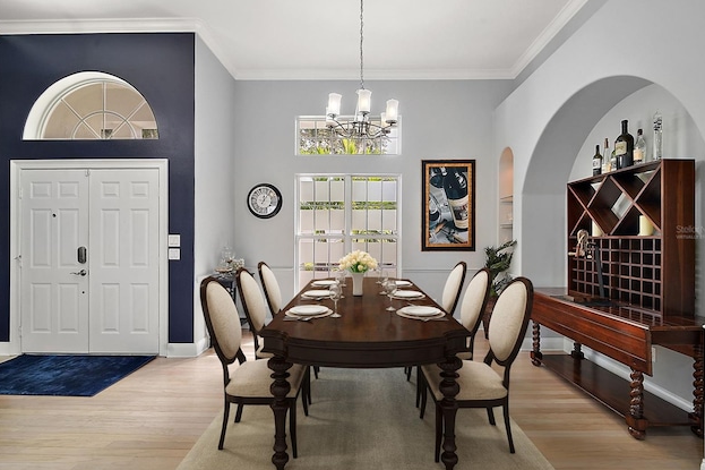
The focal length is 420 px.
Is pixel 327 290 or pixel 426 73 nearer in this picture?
pixel 327 290

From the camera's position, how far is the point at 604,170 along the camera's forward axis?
357cm

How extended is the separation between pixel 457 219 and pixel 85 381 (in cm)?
439

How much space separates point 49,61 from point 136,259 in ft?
7.38

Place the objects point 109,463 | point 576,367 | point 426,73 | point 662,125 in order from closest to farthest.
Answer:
1. point 109,463
2. point 662,125
3. point 576,367
4. point 426,73

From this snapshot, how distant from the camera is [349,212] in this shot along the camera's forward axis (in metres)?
5.62

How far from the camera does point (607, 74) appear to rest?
3.03 metres

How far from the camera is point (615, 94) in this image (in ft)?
11.3

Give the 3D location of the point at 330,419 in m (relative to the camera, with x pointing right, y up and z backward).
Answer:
(-0.15, -1.25, -2.82)

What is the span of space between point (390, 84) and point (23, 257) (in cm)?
466

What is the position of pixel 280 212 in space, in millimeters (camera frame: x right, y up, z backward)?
(-967, 303, -5552)

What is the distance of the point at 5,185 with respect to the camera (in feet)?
14.2

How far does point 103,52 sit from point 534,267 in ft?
16.7

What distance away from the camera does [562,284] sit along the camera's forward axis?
14.9 ft

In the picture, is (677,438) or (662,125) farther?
(662,125)

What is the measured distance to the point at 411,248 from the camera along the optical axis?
18.1 feet

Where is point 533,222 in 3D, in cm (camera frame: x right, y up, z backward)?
(199, 14, -454)

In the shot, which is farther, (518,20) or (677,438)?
(518,20)

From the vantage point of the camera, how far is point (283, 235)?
5557 mm

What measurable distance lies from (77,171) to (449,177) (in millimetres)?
4284

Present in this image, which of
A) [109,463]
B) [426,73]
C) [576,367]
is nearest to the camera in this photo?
[109,463]

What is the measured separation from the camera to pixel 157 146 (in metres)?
4.27

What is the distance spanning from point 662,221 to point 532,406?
5.13 ft
